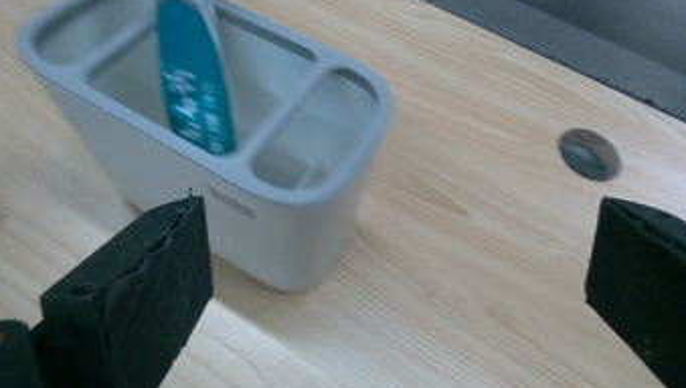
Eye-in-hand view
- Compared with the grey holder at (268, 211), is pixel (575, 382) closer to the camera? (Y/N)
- N
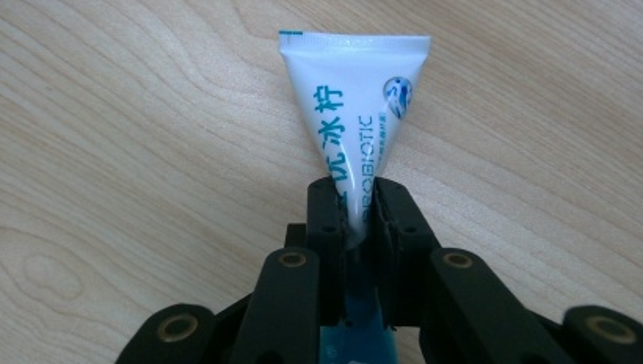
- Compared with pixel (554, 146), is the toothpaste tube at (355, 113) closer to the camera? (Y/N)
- Y
